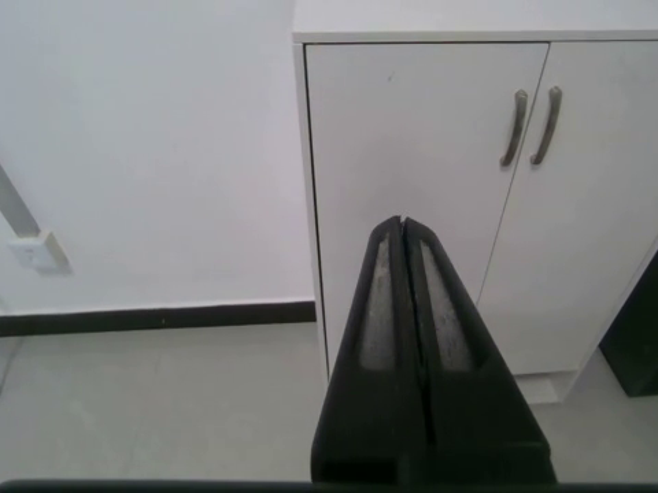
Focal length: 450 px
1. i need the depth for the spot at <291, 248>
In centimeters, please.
91.6 centimeters.
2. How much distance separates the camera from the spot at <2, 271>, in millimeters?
950 millimeters.
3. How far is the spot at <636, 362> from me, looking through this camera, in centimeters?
82.7 centimeters.
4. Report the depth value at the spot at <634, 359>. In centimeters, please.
83.6 centimeters.
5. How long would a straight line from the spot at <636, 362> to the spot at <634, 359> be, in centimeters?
0.9 centimeters.
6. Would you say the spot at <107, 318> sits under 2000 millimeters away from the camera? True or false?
True.
